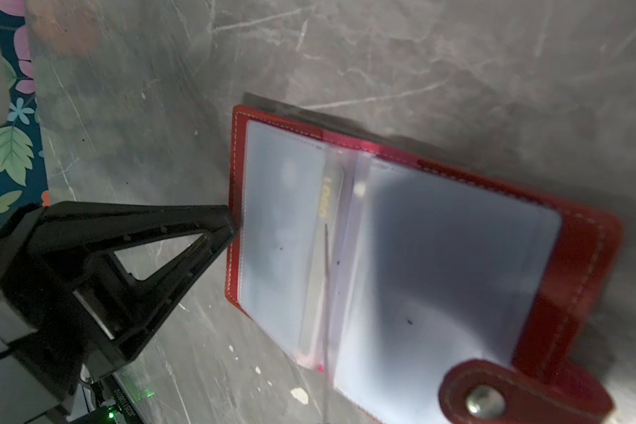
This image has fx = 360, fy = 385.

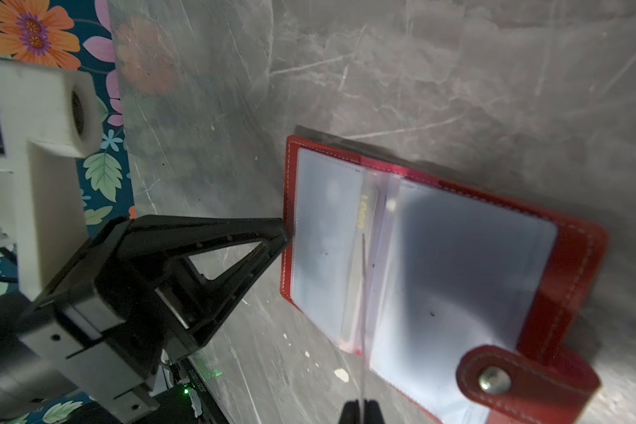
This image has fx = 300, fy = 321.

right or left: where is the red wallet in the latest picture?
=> Right
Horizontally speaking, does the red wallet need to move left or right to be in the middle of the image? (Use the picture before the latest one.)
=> Left
